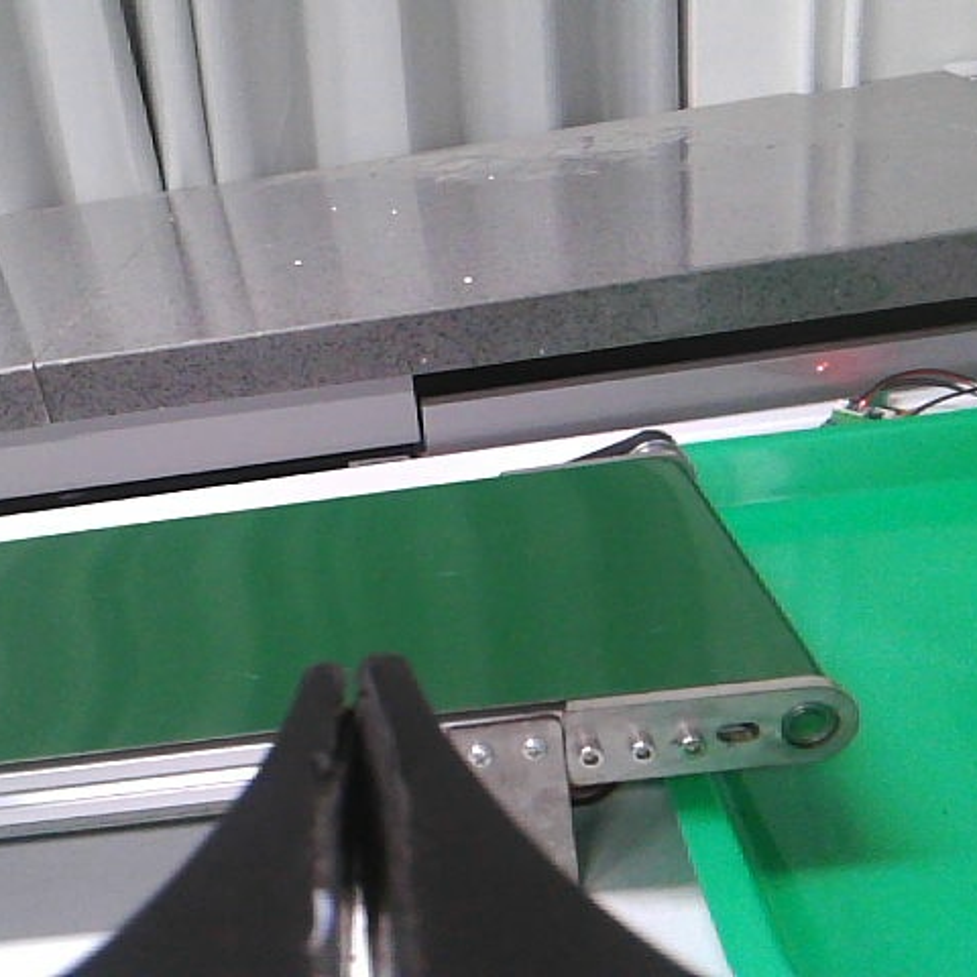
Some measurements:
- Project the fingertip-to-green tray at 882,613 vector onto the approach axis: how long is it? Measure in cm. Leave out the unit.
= 27.1
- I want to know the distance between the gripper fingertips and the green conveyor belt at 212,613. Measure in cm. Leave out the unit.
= 25.9
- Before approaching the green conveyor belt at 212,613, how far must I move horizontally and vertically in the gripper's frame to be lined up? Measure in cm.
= 5.4 left, 11.0 down
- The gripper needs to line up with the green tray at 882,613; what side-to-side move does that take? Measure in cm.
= 21.5 right
